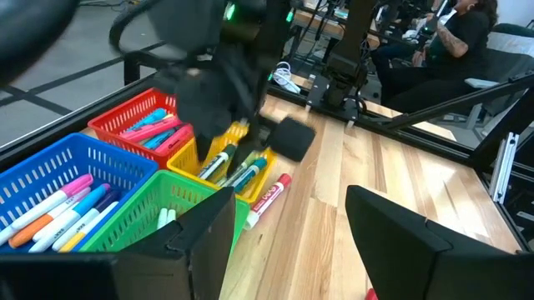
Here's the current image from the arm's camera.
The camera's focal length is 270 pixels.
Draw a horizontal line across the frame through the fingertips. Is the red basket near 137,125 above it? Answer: yes
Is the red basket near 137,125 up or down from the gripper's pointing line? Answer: down
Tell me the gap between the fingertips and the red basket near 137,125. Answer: 14.7 inches
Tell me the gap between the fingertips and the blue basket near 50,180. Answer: 12.5 inches
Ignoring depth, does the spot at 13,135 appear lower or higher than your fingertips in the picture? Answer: higher
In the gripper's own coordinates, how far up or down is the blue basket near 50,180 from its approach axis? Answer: down by 3.0 inches
